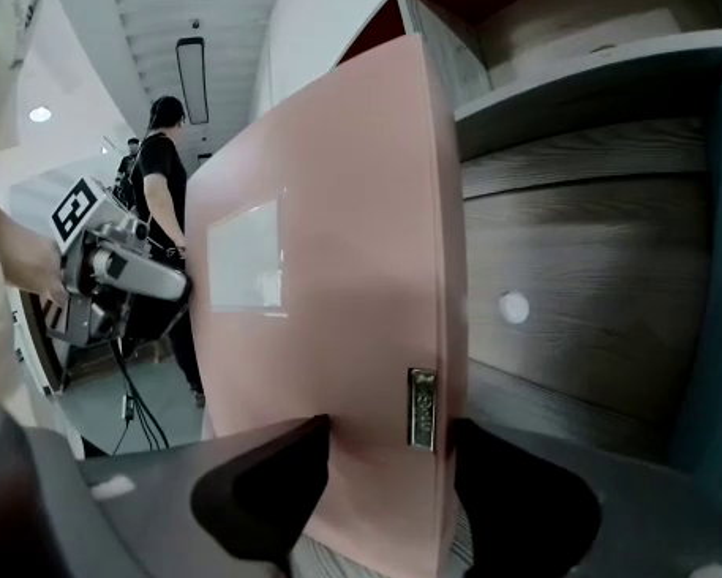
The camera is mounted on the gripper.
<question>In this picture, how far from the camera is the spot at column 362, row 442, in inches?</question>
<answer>Looks like 3.7 inches.</answer>
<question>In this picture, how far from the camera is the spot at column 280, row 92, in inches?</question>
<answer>Looks like 45.3 inches.</answer>
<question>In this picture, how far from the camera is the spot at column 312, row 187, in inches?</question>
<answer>Looks like 4.0 inches.</answer>
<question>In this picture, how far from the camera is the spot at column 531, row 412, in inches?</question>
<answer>Looks like 9.5 inches.</answer>
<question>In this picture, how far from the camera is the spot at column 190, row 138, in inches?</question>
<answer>Looks like 99.8 inches.</answer>
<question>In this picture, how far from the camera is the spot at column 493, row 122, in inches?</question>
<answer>Looks like 7.0 inches.</answer>
